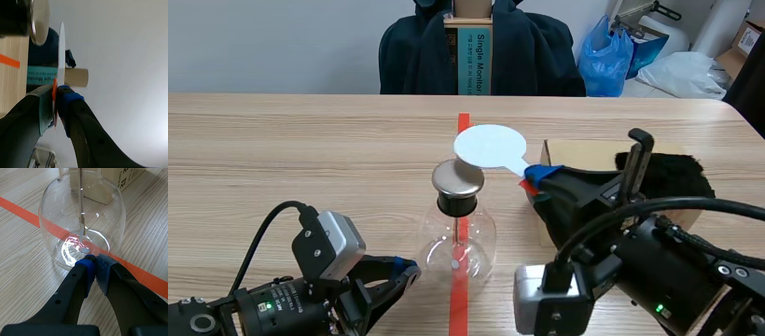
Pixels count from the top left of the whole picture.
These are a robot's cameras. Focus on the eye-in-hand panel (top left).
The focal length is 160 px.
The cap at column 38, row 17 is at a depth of 12 cm.
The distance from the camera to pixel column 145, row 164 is 212 cm.
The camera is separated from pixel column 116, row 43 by 104 cm.
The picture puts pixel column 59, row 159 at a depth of 226 cm.
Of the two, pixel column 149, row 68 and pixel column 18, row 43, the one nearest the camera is pixel column 18, row 43.
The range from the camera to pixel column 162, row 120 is 150 cm.
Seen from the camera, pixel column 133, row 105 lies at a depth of 139 cm.
